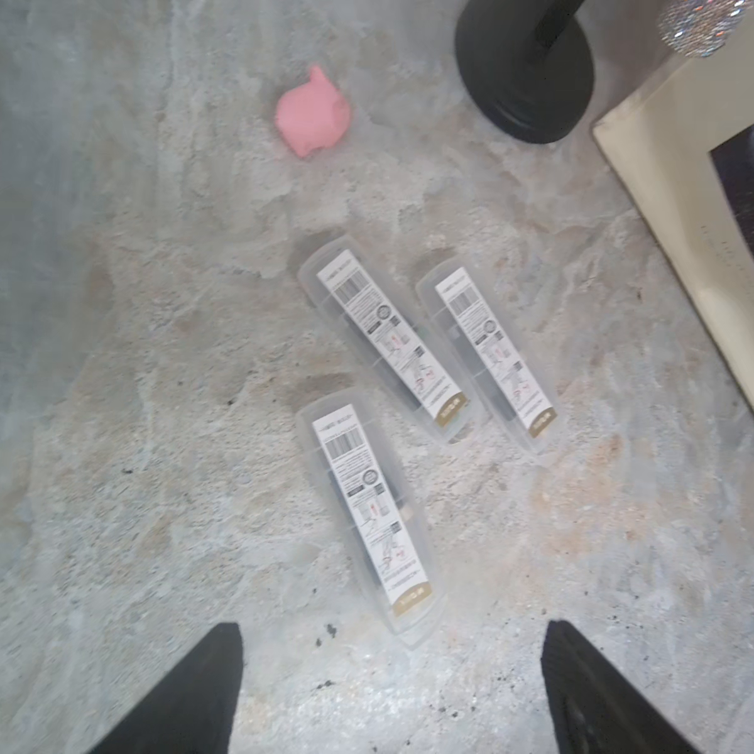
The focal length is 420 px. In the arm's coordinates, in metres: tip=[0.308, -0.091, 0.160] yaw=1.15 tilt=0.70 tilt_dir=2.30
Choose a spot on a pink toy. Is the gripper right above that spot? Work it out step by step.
Pink toy: at (311, 111)
Going straight down, the gripper lands at: (310, 536)
Error right in the image ≈ -0.009 m
Error up in the image ≈ 0.222 m
Image right, in the arm's axes = (cos(yaw), sin(yaw)) = (cos(1.15), sin(1.15)) = (0.408, 0.913)
Image up, in the arm's axes = (-sin(yaw), cos(yaw)) = (-0.913, 0.408)
Move = error right · image right + error up · image up = -0.009 · (0.408, 0.913) + 0.222 · (-0.913, 0.408) = (-0.206, 0.082) m
Target = tip + move = (0.308, -0.091) + (-0.206, 0.082) = (0.102, -0.009) m
Distance to move = √((-0.206)² + 0.082²) = 0.222 m
Lined up (within 0.02 m)? 0.222 ≥ 0.02, so no
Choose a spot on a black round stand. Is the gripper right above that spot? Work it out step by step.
Black round stand: at (524, 61)
Going straight down, the gripper lands at: (310, 536)
Error right in the image ≈ 0.139 m
Error up in the image ≈ 0.300 m
Image right, in the arm's axes = (cos(yaw), sin(yaw)) = (cos(1.15), sin(1.15)) = (0.408, 0.913)
Image up, in the arm's axes = (-sin(yaw), cos(yaw)) = (-0.913, 0.408)
Move = error right · image right + error up · image up = 0.139 · (0.408, 0.913) + 0.300 · (-0.913, 0.408) = (-0.217, 0.249) m
Target = tip + move = (0.308, -0.091) + (-0.217, 0.249) = (0.091, 0.158) m
Distance to move = √((-0.217)² + 0.249²) = 0.330 m
Lined up (within 0.02 m)? 0.330 ≥ 0.02, so no
